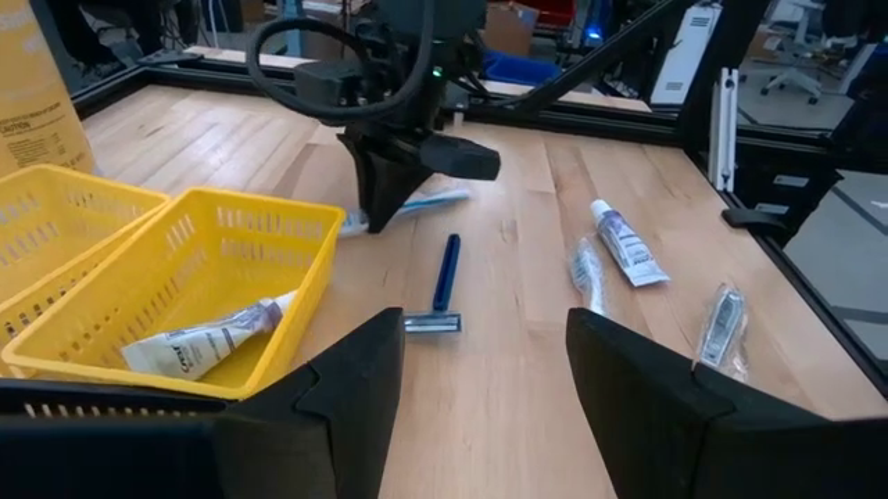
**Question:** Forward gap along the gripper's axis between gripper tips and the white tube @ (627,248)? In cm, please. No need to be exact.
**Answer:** 26 cm.

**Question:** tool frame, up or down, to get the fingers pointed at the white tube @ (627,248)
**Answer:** Down.

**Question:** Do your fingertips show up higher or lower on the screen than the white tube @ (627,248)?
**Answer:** Lower.

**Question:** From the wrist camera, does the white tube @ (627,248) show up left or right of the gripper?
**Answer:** Right.

